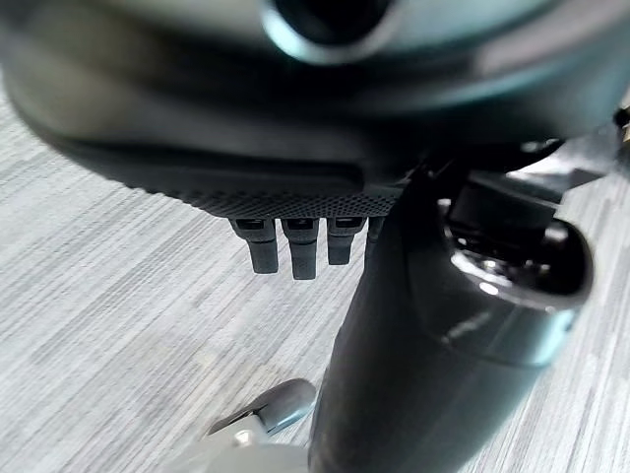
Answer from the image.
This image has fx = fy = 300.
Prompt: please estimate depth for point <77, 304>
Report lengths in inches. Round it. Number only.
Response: 20

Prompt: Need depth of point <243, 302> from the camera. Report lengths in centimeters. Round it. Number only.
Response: 57

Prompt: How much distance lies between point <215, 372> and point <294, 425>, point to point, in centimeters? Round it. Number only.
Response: 16

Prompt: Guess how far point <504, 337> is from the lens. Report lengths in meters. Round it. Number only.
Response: 0.05

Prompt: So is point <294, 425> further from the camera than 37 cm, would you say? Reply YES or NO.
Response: YES

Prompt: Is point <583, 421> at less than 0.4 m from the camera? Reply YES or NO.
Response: NO

